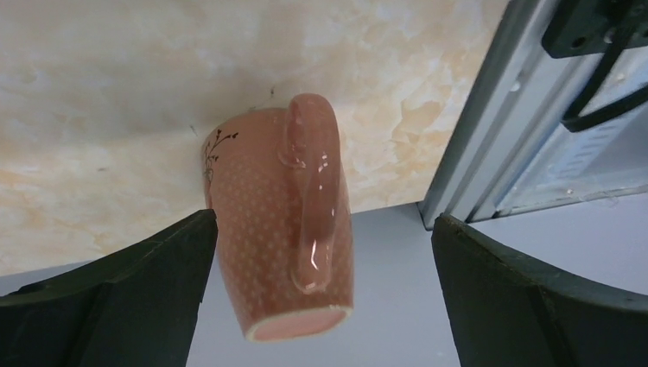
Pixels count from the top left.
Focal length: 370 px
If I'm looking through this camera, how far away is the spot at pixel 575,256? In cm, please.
approx. 35.8 cm
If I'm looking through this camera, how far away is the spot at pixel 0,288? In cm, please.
approx. 30.6 cm
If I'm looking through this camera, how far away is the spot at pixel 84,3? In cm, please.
approx. 13.4 cm
